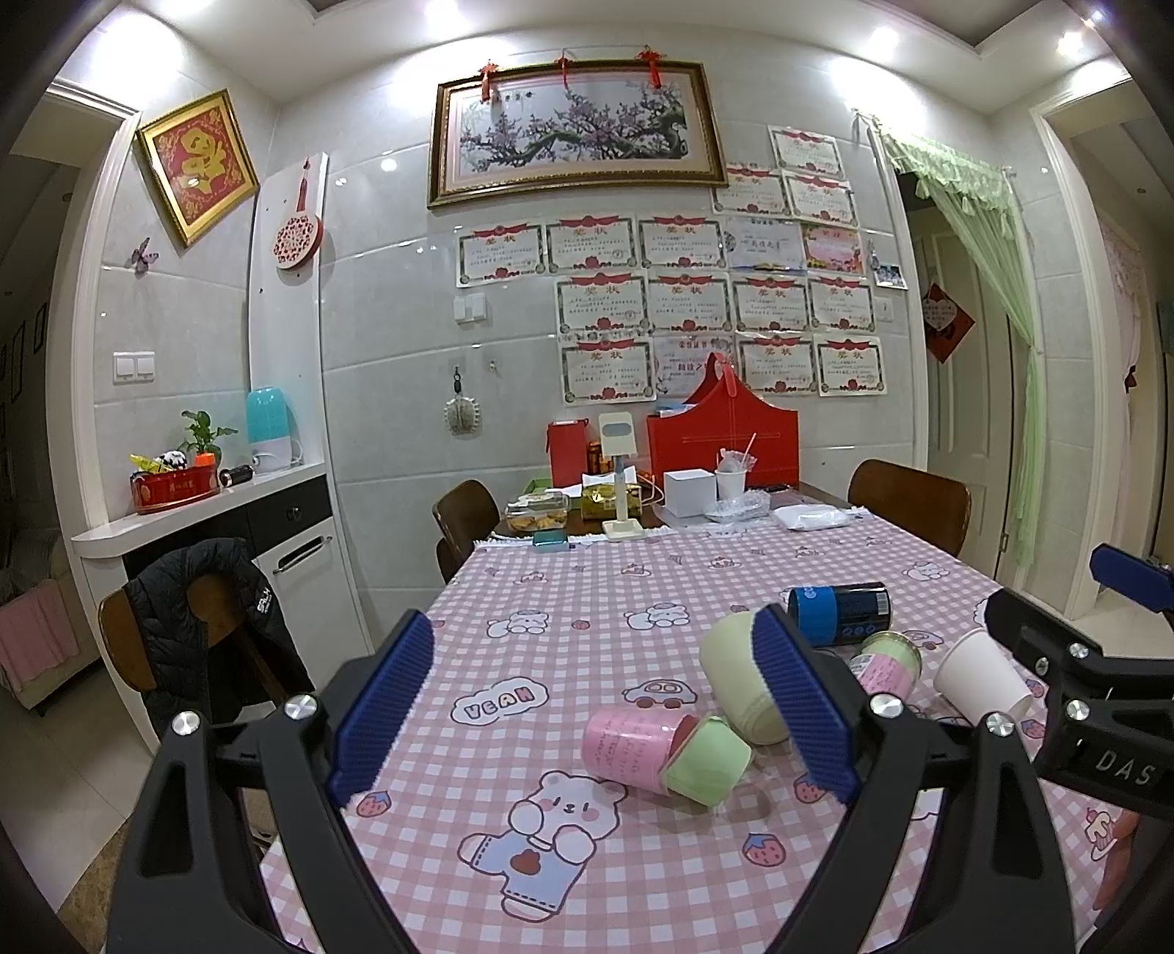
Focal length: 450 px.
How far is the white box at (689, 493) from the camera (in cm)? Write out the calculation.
Actual span ≈ 11.6 cm
Edges: (665, 493), (716, 493)
Span in pixels = 716 − 665 = 51 px
Depth = focal length × actual span / span in pixels = 450 × 11.6 / 51 = 102.4 cm
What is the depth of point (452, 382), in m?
1.350
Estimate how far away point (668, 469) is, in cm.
121.0
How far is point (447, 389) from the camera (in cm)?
135.4
